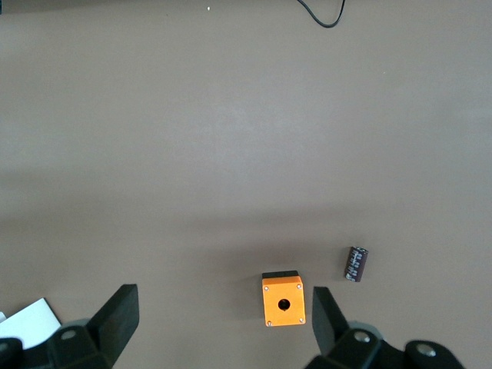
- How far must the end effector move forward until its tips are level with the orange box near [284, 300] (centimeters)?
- Around 35.8 cm forward.
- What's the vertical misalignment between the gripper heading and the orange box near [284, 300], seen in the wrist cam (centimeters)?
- The orange box near [284, 300] is 19.4 cm down.
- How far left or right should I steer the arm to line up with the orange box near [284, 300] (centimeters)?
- Roughly 8.0 cm to the right.
